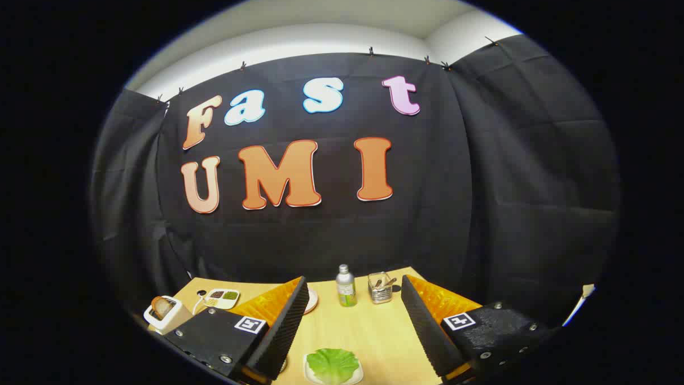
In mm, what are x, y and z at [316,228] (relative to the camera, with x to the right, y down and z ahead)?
(-116, 188, 822)

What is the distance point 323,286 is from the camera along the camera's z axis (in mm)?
719

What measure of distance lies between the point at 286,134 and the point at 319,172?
26.7 centimetres

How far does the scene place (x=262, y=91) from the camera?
31.26 inches

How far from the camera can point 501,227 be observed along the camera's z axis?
596 millimetres

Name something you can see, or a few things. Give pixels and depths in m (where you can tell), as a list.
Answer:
- wooden table [377, 337]: 0.353 m
- small bottle [345, 286]: 0.524 m
- divided dish [222, 298]: 0.522 m
- white toaster [164, 314]
- small white tray [354, 376]
- clear holder [382, 291]

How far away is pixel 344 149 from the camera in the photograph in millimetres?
818

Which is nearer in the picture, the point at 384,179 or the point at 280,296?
the point at 280,296

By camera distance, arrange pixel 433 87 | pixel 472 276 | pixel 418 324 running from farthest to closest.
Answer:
pixel 433 87 > pixel 472 276 > pixel 418 324

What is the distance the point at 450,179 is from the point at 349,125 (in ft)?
1.886

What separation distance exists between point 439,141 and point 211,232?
1.339 metres

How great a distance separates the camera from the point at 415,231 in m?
0.856

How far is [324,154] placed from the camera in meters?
0.813

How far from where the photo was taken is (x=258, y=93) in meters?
0.792

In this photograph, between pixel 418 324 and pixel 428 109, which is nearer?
pixel 418 324

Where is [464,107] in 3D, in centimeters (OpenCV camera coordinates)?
(63.0, -53.4, 72.4)

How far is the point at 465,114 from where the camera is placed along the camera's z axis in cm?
73.0

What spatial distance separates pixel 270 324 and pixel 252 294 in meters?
0.771
